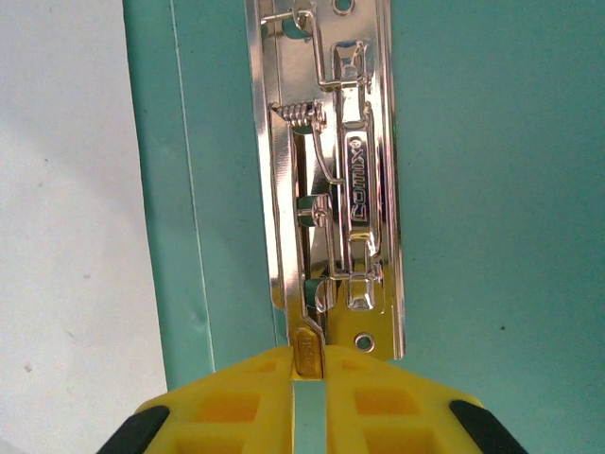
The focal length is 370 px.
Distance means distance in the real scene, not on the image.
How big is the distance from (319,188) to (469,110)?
0.139 feet

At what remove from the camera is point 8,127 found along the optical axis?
107 mm

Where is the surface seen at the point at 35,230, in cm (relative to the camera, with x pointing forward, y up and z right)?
(10.9, -0.1, -7.9)

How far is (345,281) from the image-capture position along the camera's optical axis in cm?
9.7

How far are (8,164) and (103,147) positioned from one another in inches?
1.20

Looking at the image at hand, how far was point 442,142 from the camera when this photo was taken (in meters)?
0.094

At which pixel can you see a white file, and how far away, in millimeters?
(66, 236), 108 millimeters

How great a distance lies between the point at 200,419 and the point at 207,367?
0.159 ft

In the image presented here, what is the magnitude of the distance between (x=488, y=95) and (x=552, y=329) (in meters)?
0.063

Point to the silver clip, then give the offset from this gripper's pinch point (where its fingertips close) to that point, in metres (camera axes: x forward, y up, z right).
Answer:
(331,189), offset (0.002, 0.044, 0.006)

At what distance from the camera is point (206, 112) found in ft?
0.328

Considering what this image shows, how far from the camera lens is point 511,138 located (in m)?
0.092

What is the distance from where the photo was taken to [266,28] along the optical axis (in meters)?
0.092

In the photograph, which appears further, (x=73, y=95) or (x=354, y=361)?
(x=73, y=95)

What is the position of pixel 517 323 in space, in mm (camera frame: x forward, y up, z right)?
(97, -26, 57)

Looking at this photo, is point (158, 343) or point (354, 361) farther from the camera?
point (158, 343)

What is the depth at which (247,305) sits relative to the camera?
4.11 inches

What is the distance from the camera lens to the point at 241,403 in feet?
0.231
